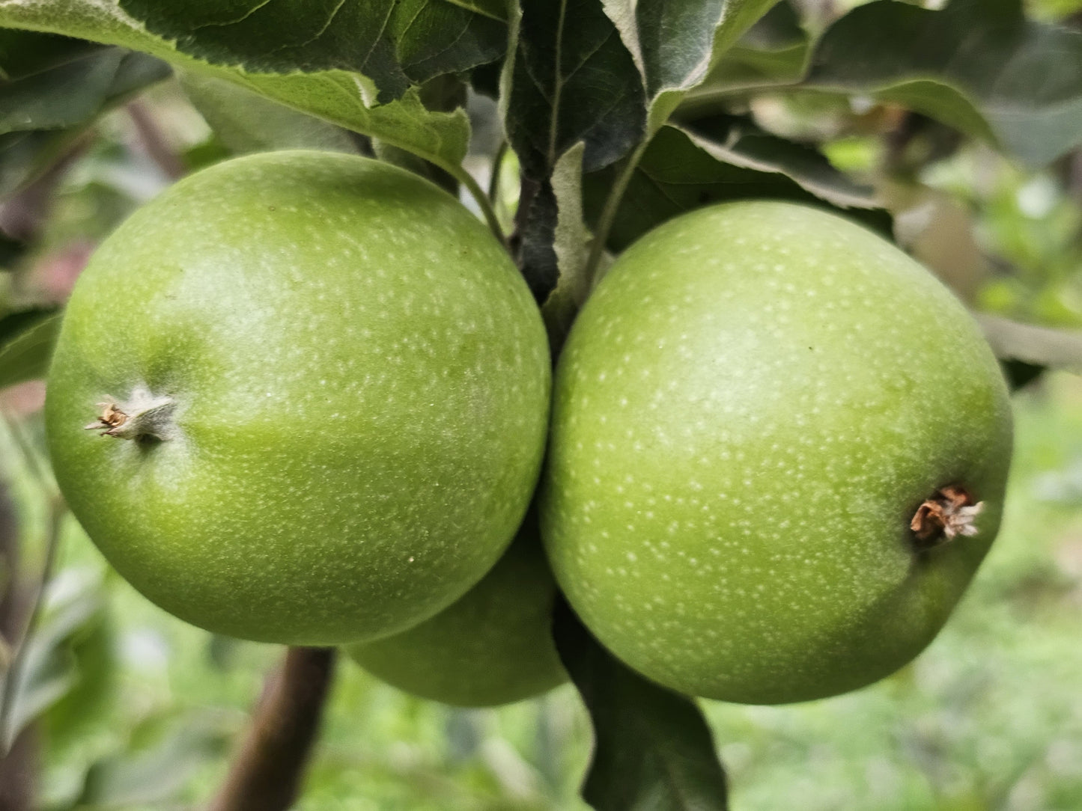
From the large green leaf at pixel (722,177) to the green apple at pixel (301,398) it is eighty-three millimetres.
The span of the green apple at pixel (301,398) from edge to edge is sixty-eight millimetres.
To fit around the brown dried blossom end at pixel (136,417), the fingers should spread seven millimetres.
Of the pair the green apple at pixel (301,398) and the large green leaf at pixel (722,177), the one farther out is the large green leaf.
